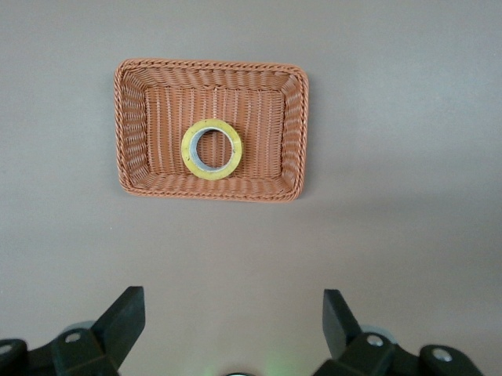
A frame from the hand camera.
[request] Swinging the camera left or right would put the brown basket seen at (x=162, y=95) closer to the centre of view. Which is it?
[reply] left
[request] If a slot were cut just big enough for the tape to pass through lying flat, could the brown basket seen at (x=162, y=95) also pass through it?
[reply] no
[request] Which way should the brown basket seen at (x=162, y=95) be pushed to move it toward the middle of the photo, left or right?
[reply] right
